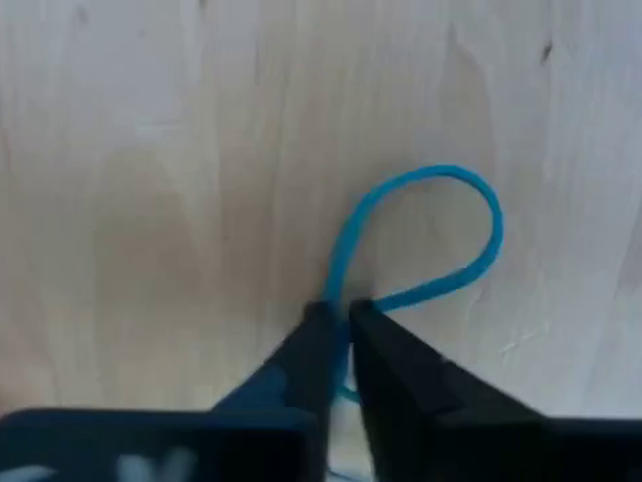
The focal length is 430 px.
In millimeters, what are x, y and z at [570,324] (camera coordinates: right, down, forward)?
(51, 17, 93)

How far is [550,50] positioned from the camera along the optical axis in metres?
0.074

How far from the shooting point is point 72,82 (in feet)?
0.234

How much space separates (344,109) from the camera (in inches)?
2.97

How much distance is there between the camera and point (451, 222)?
8.4 centimetres

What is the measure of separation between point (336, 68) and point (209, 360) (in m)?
0.064

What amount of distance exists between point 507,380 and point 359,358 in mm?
34

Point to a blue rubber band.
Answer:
(430, 234)

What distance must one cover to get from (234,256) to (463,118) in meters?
0.049

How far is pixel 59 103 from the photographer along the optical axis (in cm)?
7.2

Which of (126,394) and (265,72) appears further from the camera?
(126,394)

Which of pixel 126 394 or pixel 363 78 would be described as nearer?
pixel 363 78

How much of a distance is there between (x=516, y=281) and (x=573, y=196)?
19 millimetres

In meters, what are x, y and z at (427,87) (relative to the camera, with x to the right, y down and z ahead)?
(0.018, -0.026, 0.075)

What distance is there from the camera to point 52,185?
0.077 meters

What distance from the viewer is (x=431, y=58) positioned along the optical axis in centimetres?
7.3

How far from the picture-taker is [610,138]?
80mm
